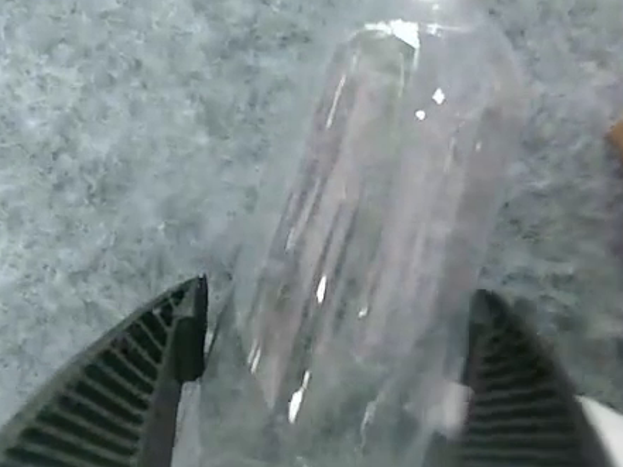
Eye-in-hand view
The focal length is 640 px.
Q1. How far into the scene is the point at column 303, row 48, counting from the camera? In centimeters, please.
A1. approximately 14.6 cm

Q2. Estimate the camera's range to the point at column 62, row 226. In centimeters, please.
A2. approximately 14.0 cm

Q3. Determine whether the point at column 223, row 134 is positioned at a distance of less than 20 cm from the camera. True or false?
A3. true

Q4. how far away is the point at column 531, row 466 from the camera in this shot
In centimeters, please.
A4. approximately 8.8 cm

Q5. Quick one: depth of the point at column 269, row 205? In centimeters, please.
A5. approximately 13.7 cm

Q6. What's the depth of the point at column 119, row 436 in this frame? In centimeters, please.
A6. approximately 9.1 cm

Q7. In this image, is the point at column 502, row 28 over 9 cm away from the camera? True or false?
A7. true

